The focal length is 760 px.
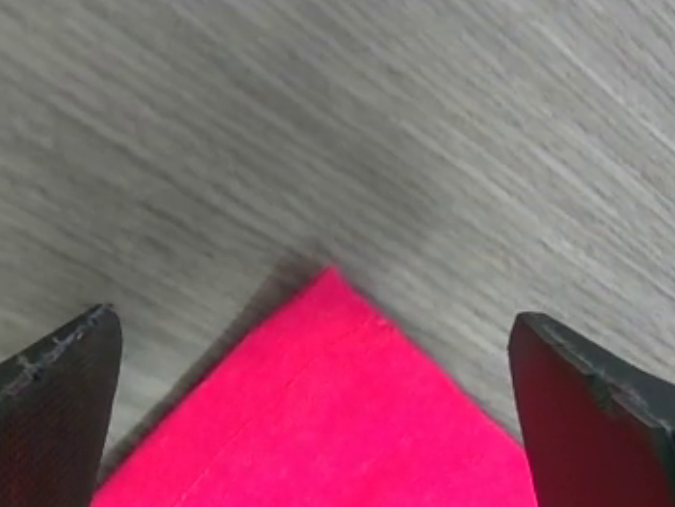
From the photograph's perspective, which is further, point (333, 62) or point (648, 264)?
point (648, 264)

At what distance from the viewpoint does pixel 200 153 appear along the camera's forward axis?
152mm

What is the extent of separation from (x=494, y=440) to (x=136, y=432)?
0.295 ft

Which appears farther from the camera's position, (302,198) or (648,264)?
(648,264)

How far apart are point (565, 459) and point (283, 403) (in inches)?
2.86

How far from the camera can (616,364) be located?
0.110 metres

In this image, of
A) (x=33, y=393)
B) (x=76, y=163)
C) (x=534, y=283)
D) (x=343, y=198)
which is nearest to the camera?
(x=33, y=393)

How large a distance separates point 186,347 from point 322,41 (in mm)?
70

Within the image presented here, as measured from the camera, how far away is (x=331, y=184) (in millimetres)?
163

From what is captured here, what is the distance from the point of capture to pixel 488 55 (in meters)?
0.168

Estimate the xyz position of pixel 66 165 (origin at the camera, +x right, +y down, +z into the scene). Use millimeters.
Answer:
(-51, -17, 143)

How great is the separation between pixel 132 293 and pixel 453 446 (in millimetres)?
90

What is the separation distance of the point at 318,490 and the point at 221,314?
0.051 meters

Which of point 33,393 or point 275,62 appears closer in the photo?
point 33,393

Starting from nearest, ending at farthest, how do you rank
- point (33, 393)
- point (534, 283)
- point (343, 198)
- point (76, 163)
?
point (33, 393) < point (76, 163) < point (343, 198) < point (534, 283)

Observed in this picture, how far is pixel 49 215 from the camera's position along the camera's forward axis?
0.474 ft

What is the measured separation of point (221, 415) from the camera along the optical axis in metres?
0.167

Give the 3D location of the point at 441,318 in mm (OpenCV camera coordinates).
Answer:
(25, 15, 182)

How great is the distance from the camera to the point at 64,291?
14.9 cm

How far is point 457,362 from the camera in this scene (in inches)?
7.37

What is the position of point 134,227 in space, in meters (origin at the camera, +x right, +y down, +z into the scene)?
(-0.040, -0.005, 0.151)

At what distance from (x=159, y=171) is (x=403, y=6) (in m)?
0.061

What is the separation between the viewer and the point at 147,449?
0.163 m
